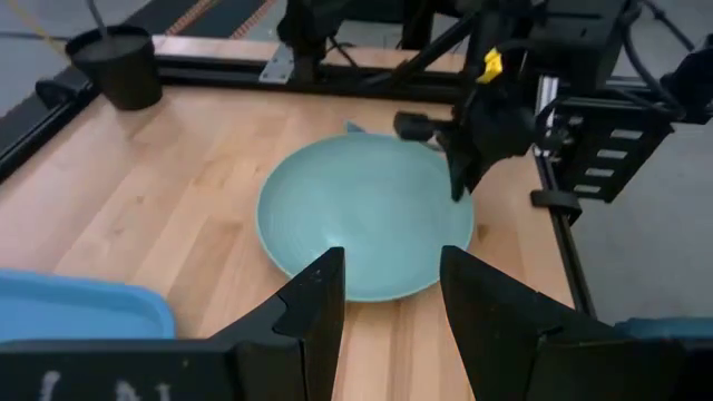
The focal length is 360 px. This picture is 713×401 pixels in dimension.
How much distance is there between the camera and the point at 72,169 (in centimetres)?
50.0

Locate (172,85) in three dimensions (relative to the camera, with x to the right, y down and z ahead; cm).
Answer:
(-33.4, -21.2, 63.7)

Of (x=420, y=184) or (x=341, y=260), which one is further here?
(x=420, y=184)

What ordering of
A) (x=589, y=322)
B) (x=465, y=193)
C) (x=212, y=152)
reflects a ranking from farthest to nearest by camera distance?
1. (x=212, y=152)
2. (x=465, y=193)
3. (x=589, y=322)

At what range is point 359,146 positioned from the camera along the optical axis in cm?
48.2

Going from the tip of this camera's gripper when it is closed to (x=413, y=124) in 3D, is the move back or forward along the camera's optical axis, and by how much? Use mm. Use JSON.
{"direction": "forward", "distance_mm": 250}

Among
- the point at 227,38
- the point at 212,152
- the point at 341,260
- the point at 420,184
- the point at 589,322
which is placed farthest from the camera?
the point at 227,38

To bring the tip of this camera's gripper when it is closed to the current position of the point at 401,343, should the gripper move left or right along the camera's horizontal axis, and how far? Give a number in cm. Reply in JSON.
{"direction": "right", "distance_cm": 2.9}

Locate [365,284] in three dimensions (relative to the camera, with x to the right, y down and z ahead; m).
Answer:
(0.007, 0.083, 0.374)

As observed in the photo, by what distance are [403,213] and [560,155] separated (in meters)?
0.375

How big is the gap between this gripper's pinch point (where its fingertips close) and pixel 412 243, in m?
0.304

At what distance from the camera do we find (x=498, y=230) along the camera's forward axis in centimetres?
42.6

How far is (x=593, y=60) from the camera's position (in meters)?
0.278

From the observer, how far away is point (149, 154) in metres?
0.520

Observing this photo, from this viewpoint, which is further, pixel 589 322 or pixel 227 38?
pixel 227 38

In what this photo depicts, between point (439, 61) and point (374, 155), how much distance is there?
29.3cm

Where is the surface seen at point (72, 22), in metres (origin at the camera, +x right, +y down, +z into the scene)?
(-2.209, -1.400, 2.752)

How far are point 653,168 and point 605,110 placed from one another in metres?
1.398

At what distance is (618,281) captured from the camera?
123.4 cm

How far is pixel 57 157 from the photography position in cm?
51.5

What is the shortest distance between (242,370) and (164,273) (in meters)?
0.412

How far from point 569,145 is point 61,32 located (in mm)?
3470

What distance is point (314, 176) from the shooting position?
0.461 m

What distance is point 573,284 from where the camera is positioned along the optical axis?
378 mm

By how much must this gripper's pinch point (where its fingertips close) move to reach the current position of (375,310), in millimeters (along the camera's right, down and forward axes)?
(6, 87, 252)

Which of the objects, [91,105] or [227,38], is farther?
[227,38]

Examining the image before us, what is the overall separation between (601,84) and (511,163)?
0.209 m
